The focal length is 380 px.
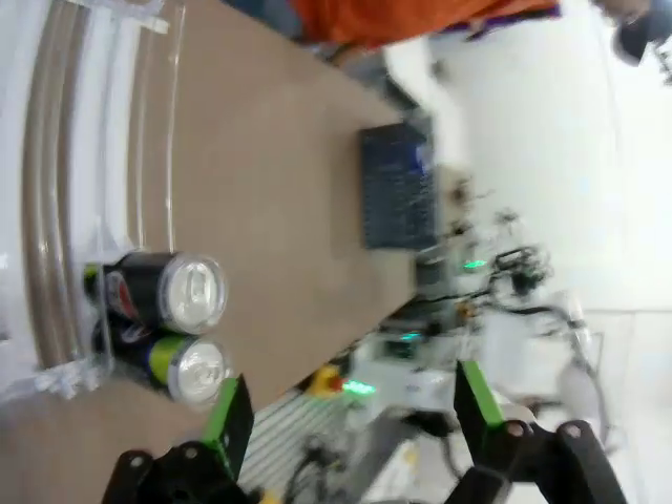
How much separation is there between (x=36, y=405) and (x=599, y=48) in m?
4.939

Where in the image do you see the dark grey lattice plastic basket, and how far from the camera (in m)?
(398, 189), 0.810 m

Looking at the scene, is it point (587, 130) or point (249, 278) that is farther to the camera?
point (587, 130)

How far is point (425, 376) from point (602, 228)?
3.736 meters

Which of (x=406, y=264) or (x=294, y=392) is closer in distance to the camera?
(x=294, y=392)

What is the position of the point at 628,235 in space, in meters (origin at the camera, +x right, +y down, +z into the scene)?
(3.160, -0.397, 3.380)

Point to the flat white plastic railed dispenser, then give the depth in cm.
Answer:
[100, 158], 29.8 cm

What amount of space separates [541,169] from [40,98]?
4.353m

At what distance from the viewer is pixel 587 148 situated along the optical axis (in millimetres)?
3411

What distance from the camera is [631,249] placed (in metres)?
3.387

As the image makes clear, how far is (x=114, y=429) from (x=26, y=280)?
0.177m

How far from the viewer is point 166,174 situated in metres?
0.378

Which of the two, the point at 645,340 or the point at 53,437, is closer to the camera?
the point at 53,437

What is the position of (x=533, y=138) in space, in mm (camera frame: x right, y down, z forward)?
(2101, -1474, 3663)

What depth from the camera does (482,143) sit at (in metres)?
3.944

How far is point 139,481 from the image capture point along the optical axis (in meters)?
0.079

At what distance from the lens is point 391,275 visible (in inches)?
39.90

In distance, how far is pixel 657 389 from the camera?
10.903 feet

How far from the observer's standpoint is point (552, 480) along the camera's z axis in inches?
3.43
